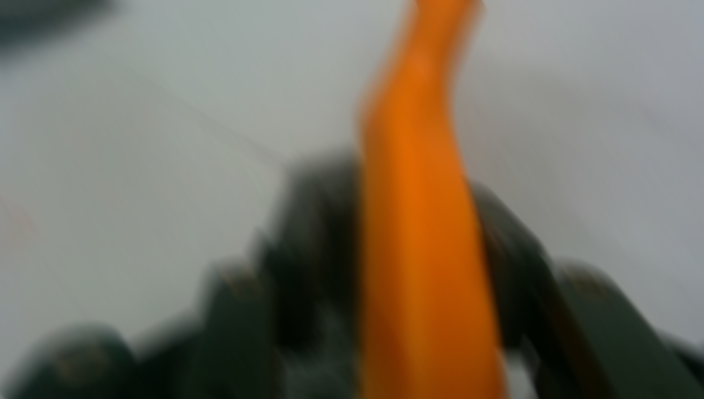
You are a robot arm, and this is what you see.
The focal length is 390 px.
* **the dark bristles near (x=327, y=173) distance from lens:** 6.2 in
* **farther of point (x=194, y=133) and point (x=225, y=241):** Point (x=194, y=133)
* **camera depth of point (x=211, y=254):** 6.0 in
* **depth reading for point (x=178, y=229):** 6.4 in
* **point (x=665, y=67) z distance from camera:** 5.9 in
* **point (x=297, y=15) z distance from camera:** 8.4 in
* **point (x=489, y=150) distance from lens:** 5.8 in
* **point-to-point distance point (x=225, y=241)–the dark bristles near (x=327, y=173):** 1.9 in
